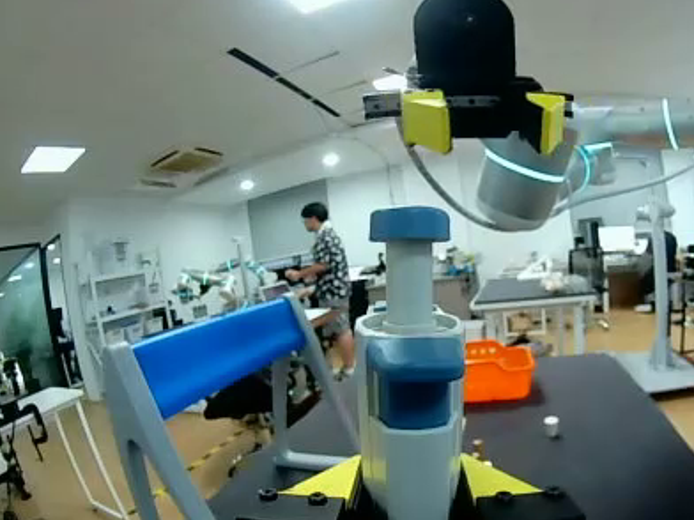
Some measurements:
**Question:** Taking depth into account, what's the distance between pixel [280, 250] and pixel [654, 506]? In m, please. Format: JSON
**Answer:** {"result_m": 6.42}

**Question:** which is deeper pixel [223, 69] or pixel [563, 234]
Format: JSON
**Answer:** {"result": "pixel [563, 234]"}

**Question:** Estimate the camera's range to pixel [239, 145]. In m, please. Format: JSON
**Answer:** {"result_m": 4.13}

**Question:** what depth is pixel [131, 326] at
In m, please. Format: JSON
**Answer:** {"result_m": 4.20}

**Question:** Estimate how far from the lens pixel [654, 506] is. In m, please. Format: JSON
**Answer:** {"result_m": 0.24}

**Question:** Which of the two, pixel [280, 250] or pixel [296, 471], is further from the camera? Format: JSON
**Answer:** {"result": "pixel [280, 250]"}

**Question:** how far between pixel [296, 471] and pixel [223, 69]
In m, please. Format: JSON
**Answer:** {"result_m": 2.75}

